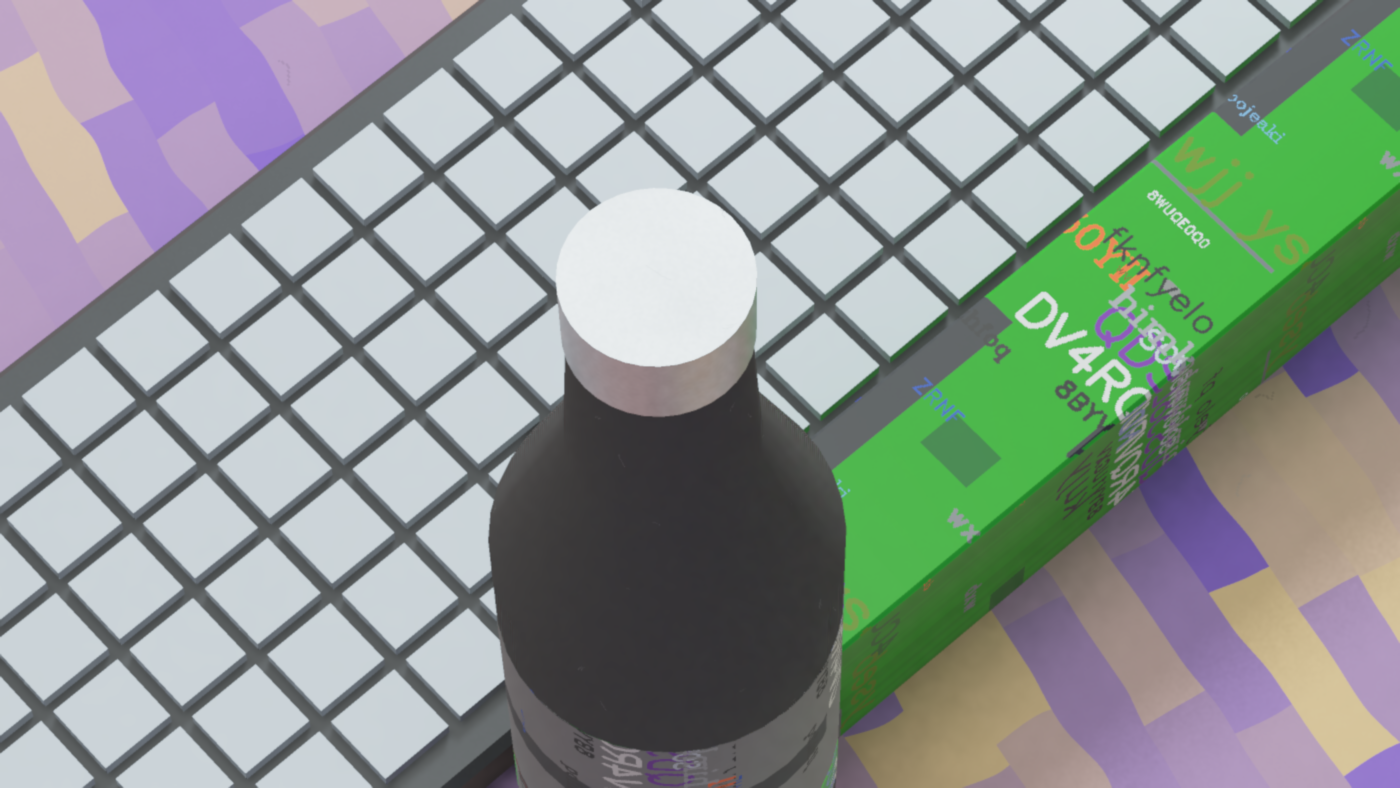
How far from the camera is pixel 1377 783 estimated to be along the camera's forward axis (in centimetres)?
89.8

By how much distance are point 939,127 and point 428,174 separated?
10.5 centimetres

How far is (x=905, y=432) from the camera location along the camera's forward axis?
883 millimetres

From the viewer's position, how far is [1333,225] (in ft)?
2.96

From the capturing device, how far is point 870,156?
94.5 centimetres

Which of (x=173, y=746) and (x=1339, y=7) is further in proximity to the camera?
(x=1339, y=7)

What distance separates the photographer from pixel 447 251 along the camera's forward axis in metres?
0.93

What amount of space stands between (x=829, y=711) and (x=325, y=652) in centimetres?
12.6

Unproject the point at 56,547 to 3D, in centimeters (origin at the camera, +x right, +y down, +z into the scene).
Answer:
(-12.6, 3.0, 90.5)

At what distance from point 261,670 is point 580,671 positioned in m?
0.15

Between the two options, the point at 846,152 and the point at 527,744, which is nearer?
the point at 527,744

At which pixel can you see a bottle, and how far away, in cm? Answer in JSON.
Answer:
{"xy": [667, 529], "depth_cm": 73.0}

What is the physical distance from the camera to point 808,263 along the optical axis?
3.053ft

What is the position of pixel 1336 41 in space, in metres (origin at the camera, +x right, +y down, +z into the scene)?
(0.127, -0.070, 0.920)

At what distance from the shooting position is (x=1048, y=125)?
94.7 cm

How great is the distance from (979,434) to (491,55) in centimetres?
14.2

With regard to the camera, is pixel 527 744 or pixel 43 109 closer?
pixel 527 744

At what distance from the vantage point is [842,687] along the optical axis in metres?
0.88
